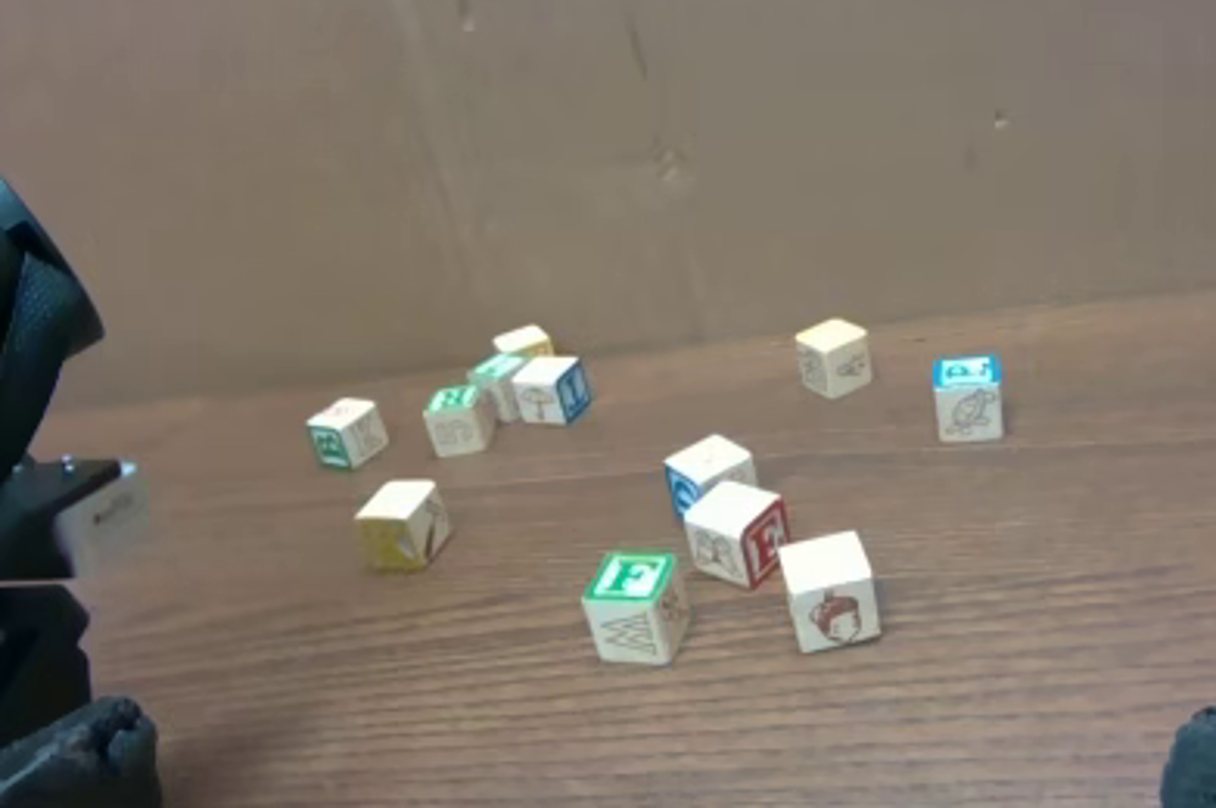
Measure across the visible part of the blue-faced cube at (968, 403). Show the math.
Physical size ≈ 3.8 cm
Edge pixels: (966, 359), (970, 439)
Size in the image = sqrt((970 - 966)^2 + (439 - 359)^2) = 80 px
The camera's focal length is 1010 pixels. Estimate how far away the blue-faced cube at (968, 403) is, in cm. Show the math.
Distance = focal length * physical size / size in the image = 1010 * 3.8 / 80 = 48.0 cm
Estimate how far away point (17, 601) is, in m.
0.272
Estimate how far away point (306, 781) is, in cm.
36.8
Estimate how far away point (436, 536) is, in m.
0.491
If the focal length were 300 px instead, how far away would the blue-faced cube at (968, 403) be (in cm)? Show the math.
Distance = focal length * physical size / size in the image = 300 * 3.8 / 80 = 14.2 cm
